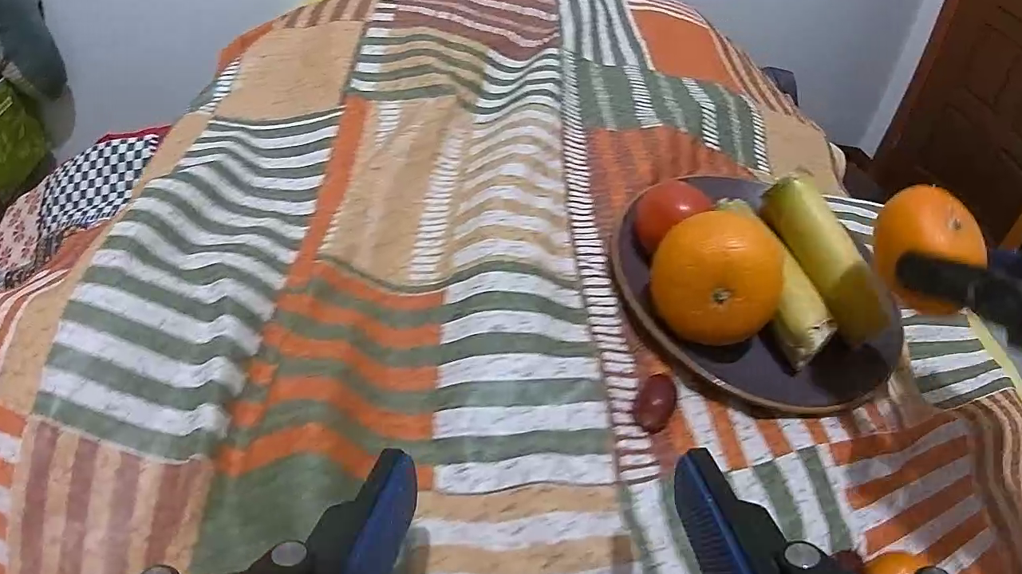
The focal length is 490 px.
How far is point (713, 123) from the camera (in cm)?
41.1
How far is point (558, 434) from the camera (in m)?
0.205
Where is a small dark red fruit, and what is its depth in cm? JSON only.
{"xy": [655, 402], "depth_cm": 21.1}
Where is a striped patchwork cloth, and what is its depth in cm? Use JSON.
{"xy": [354, 296], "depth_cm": 23.5}
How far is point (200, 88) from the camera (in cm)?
94.0
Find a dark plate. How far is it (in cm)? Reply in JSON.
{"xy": [755, 380], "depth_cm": 23.4}
